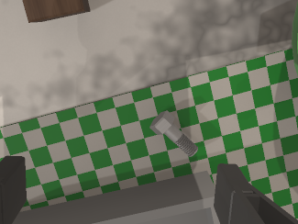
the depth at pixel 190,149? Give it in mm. Approximately 211 mm.
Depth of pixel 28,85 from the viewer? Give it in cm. Approximately 20.9 cm.
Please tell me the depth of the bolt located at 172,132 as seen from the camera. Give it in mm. Approximately 208 mm.
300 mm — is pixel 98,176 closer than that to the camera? Yes.
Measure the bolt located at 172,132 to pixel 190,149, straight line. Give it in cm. Approximately 1.4 cm.
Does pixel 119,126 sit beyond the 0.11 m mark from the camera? Yes.
